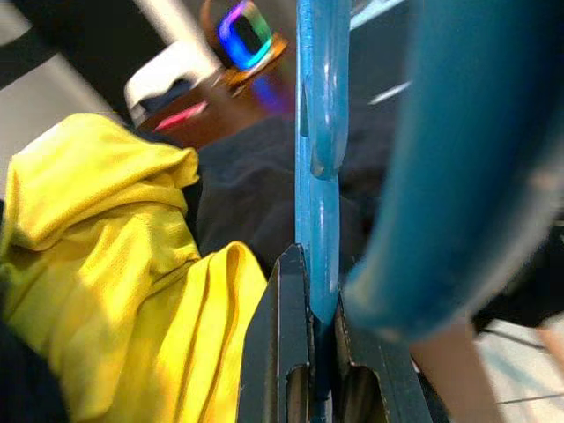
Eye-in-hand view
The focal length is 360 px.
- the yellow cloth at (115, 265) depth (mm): 215
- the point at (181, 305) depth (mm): 202
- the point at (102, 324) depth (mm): 187
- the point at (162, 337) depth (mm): 189
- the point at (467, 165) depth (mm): 55
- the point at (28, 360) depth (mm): 172
